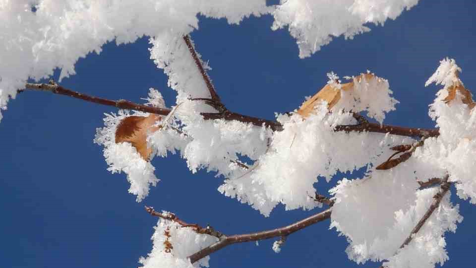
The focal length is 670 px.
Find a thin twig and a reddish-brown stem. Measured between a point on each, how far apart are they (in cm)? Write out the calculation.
Thin twig: at (261, 234), depth ≈ 36.9 cm
Reddish-brown stem: at (184, 223), depth ≈ 36.4 cm
Difference in the image plane ≈ 4.2 cm
Depth difference = 36.9 - 36.4 = 0.5 cm
Distance = √(difference in the image plane² + depth difference²) = √(4.2² + 0.5²) = 4.2 cm
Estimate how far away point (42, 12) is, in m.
0.248
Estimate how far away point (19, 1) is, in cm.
24.6
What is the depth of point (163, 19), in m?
0.243
